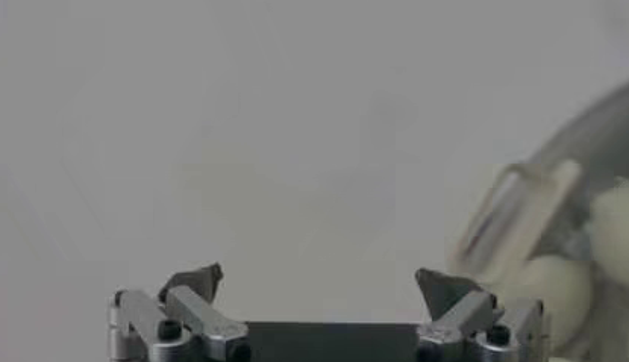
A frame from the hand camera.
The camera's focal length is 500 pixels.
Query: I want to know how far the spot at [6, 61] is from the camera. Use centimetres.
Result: 65.2 centimetres
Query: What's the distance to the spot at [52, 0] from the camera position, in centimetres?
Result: 65.3 centimetres
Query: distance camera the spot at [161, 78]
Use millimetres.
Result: 658 millimetres
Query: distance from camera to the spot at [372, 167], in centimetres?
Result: 66.0 centimetres
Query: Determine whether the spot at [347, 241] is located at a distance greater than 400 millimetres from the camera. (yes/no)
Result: yes
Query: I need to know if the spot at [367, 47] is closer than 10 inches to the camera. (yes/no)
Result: no
